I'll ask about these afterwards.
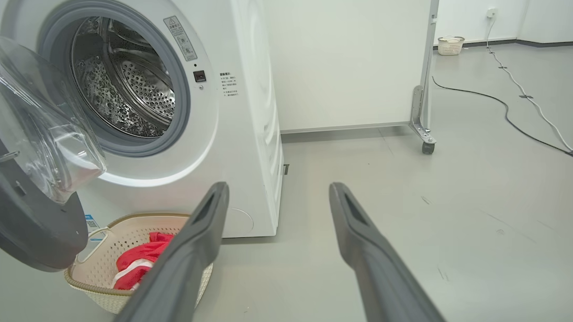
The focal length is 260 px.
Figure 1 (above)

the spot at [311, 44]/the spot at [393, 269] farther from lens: The spot at [311, 44]
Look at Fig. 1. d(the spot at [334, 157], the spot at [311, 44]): 42.3 centimeters
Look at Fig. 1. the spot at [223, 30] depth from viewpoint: 40.2 centimeters
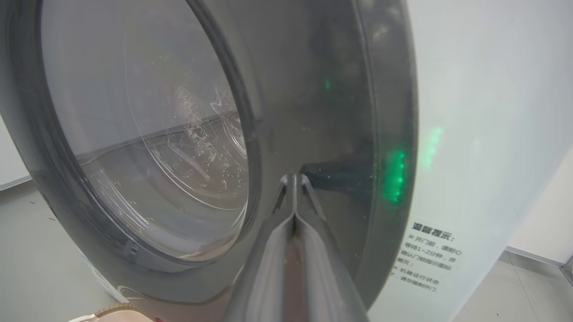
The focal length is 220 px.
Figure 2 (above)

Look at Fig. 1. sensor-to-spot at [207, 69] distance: 44.5 centimeters
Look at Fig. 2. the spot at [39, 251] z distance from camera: 53.6 centimeters
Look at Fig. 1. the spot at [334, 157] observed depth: 101.6 centimeters
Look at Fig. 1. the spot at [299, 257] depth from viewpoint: 61.6 centimeters
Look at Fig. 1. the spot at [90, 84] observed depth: 57.8 centimeters
